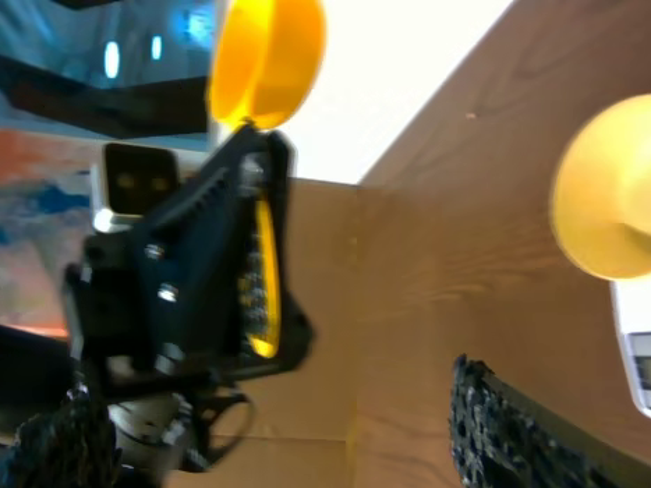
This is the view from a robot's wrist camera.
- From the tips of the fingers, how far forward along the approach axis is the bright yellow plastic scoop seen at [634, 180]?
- Approx. 0.244 metres.
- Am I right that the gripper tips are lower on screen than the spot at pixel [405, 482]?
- No.
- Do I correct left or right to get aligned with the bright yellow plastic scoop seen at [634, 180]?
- Right, no doubt.
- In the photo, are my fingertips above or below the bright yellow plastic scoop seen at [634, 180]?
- The fingertips appear below the bright yellow plastic scoop seen at [634, 180] in the photo.
